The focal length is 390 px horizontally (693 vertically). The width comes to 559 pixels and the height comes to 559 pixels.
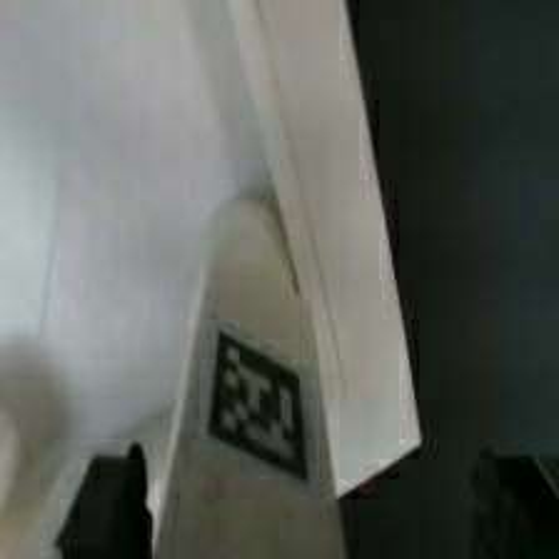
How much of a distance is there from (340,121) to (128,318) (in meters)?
0.087

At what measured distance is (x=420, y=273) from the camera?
148mm

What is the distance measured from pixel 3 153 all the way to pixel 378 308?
12.3 centimetres

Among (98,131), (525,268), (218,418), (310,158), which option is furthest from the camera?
(525,268)

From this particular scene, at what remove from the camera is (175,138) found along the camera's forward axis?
0.129 m

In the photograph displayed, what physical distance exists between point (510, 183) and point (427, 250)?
0.102 ft

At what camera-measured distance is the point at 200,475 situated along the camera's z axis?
0.073m

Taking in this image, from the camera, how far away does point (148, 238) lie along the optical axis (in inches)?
5.38

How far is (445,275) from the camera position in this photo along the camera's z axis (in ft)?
0.487

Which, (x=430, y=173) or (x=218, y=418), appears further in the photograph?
(x=430, y=173)

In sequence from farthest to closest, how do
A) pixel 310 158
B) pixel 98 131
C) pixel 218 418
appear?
pixel 98 131 > pixel 310 158 > pixel 218 418

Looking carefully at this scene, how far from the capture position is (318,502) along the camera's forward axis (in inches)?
3.06

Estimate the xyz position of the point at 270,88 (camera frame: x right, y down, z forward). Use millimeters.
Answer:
(-3, -27, 103)

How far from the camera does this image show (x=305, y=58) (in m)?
0.101

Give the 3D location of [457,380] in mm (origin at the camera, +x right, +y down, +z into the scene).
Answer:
(70, 24, 159)

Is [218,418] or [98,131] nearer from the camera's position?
[218,418]

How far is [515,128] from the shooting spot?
137 millimetres

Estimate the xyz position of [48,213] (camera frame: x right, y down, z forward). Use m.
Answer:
(-0.079, -0.012, 0.133)

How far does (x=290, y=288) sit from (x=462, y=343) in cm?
8.0

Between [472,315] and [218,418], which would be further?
[472,315]

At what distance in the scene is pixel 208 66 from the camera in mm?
124

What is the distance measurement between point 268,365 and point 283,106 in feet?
0.128

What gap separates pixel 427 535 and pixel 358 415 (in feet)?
0.247
